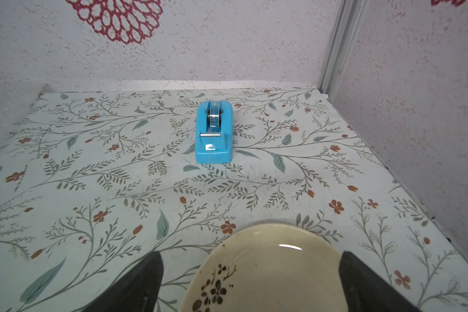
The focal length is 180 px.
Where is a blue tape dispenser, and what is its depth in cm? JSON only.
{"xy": [214, 135], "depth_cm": 23.6}
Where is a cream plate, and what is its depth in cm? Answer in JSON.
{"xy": [274, 281], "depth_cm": 15.9}
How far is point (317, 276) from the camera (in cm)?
16.2
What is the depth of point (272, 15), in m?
0.385
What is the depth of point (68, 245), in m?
0.176
